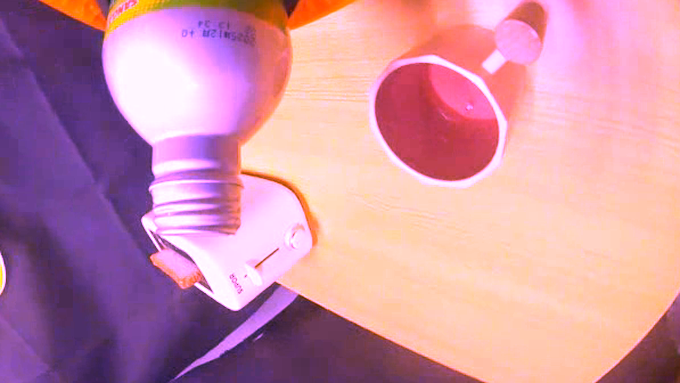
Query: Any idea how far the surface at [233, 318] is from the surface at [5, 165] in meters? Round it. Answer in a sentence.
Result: distance from the surface at [233, 318] to the surface at [5, 165] is roughly 0.69m
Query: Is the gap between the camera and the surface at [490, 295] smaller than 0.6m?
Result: Yes
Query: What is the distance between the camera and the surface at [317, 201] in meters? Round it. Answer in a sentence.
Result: The distance between the lens and the surface at [317, 201] is 0.47m.
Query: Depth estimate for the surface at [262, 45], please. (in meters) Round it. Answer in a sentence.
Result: The surface at [262, 45] has a depth from the camera of 0.10m.
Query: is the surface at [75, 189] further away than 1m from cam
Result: No
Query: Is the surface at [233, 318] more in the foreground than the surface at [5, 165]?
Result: No
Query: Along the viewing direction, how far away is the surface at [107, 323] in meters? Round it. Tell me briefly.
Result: The depth at the surface at [107, 323] is 0.64m.
